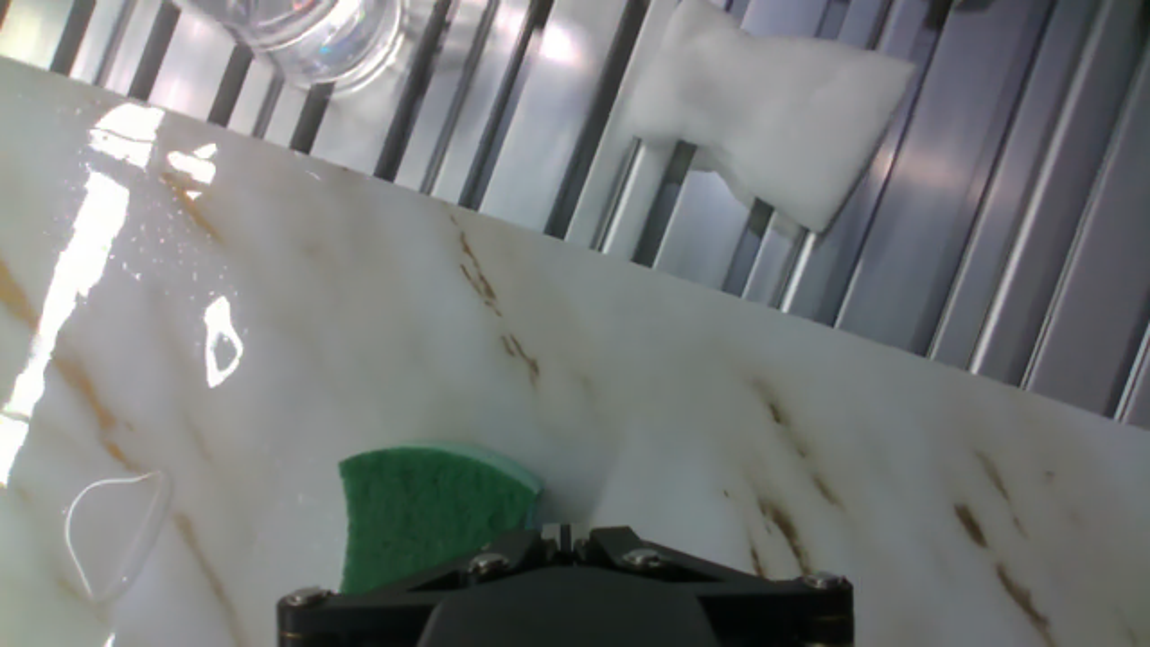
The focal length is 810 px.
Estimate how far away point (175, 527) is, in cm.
35.7
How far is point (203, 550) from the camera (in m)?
0.35
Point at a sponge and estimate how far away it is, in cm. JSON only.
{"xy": [441, 495], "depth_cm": 31.8}
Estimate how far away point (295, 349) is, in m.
0.35
